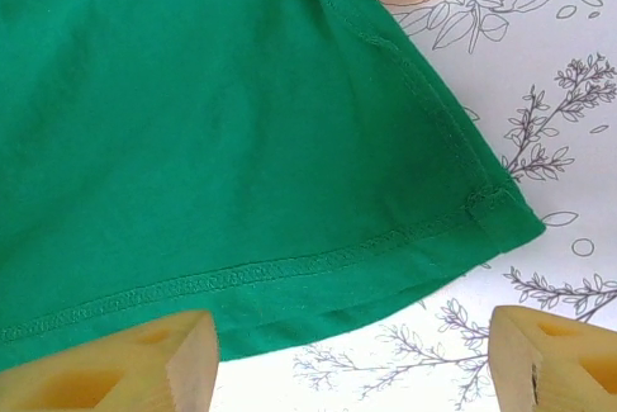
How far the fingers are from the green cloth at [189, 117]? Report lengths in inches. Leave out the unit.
4.7
